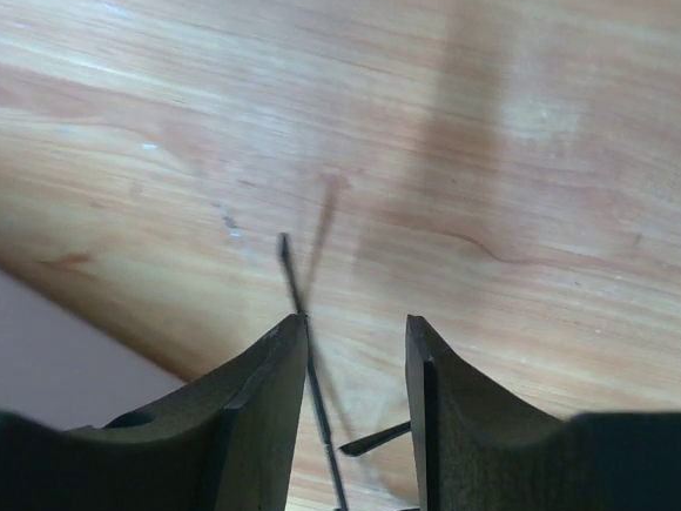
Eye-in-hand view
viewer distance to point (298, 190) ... 16.7 cm.
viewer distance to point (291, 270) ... 18.2 cm.
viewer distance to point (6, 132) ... 17.9 cm.
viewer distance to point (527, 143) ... 14.6 cm.
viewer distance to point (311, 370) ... 20.2 cm.
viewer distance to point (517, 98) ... 14.1 cm.
